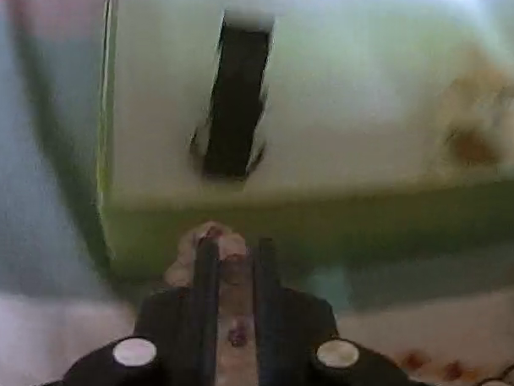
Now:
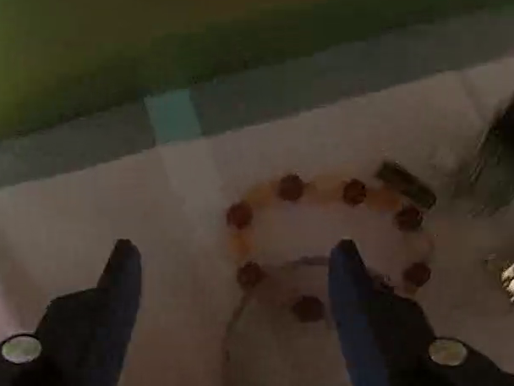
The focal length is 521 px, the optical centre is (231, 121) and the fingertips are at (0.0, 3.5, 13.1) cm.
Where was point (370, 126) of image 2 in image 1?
[476, 320]
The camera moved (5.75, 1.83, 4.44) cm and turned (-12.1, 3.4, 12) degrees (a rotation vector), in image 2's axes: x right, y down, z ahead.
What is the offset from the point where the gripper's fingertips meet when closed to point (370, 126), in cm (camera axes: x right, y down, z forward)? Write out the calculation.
In image 1: (476, 320)
Lens distortion: too large to triangulate
Depth ~ 17.1 cm
Right of the camera = (x - centre x) * depth / focal length = (370 - 231) * 17.1 / 521 = 4.6 cm
Down from the camera = (y - centre y) * depth / focal length = (126 - 121) * 17.1 / 521 = 0.2 cm
Offset = (right, down, depth) - fingertips = (4.6, 0.2, 17.1) - (0.0, 3.5, 13.1) = (4.6, -3.3, 4.0) cm
If I closed now, would that point be between the fingertips? no
